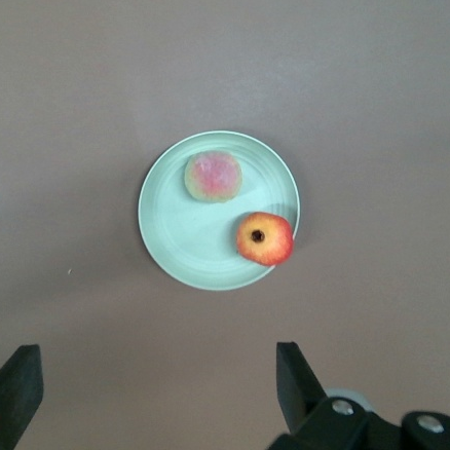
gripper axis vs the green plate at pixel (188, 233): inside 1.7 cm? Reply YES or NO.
NO
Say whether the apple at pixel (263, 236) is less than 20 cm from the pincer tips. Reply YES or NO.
NO
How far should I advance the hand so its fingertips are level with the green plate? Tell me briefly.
Around 42 cm to go.
